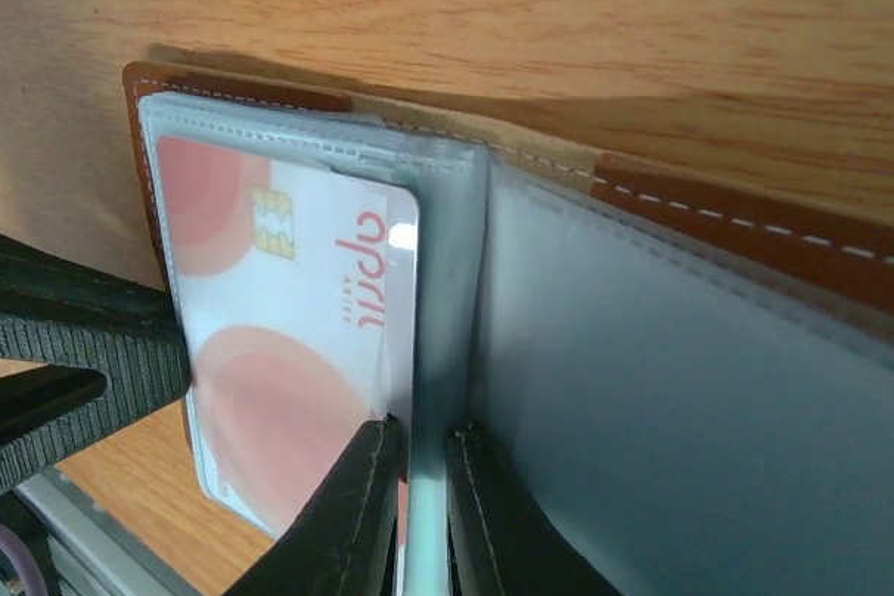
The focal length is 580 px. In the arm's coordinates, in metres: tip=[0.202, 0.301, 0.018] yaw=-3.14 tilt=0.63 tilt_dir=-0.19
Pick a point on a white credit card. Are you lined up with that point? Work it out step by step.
White credit card: at (292, 257)
Going straight down, the gripper lands at: (421, 450)
Error right in the picture ≈ -0.021 m
Error up in the picture ≈ 0.032 m
Picture right, in the arm's axes = (cos(yaw), sin(yaw)) = (cos(-3.14), sin(-3.14)) = (-1.000, -0.002)
Picture up, in the arm's axes = (-sin(yaw), cos(yaw)) = (0.002, -1.000)
Move = error right * picture right + error up * picture up = -0.021 * (-1.000, -0.002) + 0.032 * (0.002, -1.000) = (0.021, -0.032) m
Target = tip + move = (0.202, 0.301) + (0.021, -0.032) = (0.223, 0.269) m
Length of the move = sqrt(0.021^2 + (-0.032)^2) = 0.038 m
Lined up (within 0.02 m)? 0.038 >= 0.02, so no
